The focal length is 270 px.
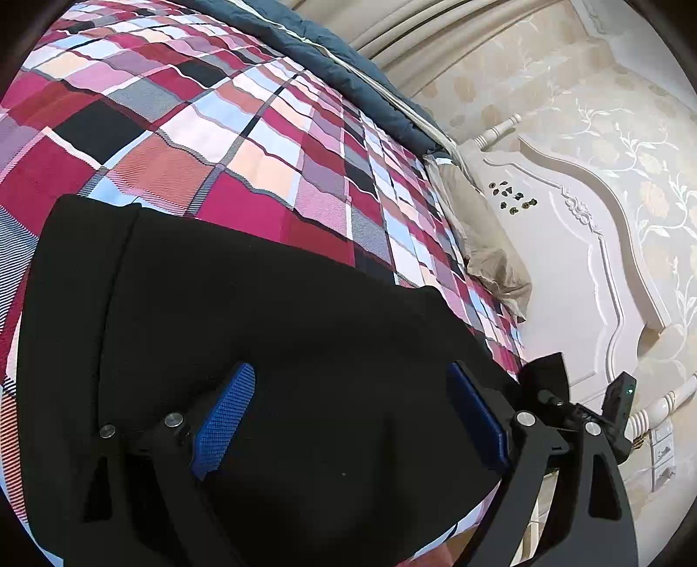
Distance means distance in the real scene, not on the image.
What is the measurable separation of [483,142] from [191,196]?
1548 millimetres

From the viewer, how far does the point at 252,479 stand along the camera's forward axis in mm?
86

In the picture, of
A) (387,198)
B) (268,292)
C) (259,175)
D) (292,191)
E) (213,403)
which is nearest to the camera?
(213,403)

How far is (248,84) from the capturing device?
0.259 meters

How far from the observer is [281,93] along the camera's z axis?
0.318 metres

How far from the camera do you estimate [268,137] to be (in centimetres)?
23.2

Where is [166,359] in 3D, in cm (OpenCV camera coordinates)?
(-7.3, 2.7, 8.6)

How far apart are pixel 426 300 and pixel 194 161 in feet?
0.781

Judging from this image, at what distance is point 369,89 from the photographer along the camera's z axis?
622mm

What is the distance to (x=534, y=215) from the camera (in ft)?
2.731

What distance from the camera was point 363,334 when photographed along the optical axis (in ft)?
0.538

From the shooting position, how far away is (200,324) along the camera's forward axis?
0.337 feet

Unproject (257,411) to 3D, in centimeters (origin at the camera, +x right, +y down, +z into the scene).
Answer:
(-4.1, 5.4, 10.7)

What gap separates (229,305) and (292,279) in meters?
0.039

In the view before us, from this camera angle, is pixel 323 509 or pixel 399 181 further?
pixel 399 181

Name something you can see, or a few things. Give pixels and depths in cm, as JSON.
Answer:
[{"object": "black pants", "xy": [270, 332], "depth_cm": 12.5}, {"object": "checked bedspread", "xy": [244, 144], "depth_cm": 19.8}]

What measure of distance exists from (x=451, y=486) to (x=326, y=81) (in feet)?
2.752

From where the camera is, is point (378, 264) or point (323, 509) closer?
point (323, 509)
